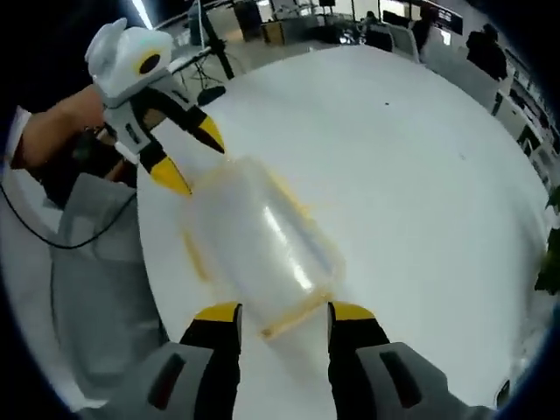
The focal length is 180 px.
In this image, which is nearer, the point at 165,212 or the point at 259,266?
the point at 259,266

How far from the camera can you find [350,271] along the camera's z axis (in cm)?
19.6

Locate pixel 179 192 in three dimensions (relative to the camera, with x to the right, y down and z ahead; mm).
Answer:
(-107, -24, 171)

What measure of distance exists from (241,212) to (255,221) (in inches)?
1.09

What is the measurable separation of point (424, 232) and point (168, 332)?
0.388 m

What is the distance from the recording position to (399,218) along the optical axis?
0.211m

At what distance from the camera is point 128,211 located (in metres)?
0.308

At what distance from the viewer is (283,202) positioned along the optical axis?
251mm

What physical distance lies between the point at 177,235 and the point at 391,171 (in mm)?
350

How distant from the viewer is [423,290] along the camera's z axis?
0.165 metres

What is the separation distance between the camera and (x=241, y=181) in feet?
0.925

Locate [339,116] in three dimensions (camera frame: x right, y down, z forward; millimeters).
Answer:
(111, -195, 316)

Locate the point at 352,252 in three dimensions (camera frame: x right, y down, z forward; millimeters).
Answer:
(82, 44, 206)

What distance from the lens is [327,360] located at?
0.156 meters

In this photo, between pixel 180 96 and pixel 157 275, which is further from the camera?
pixel 157 275

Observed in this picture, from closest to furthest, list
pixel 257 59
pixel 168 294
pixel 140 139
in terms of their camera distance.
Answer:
pixel 140 139, pixel 168 294, pixel 257 59

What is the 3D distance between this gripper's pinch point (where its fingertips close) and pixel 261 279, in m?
0.093

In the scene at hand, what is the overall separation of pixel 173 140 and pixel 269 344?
49.1 cm

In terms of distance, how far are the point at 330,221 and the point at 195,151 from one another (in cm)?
30.6

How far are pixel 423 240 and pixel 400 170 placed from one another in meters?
0.115

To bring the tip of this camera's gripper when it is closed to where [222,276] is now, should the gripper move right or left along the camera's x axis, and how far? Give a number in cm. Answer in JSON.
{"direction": "left", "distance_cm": 8.8}

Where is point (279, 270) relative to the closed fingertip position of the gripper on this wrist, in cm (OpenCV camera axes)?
(-1.5, 1.0, 8.4)

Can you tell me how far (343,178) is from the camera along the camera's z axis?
0.824 ft

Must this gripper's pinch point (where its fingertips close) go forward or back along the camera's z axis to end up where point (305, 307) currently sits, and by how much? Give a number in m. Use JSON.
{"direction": "forward", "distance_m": 0.060}

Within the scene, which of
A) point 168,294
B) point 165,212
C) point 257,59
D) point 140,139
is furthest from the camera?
point 257,59

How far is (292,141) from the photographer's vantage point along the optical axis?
0.302m

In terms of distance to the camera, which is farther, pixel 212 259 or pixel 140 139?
pixel 212 259
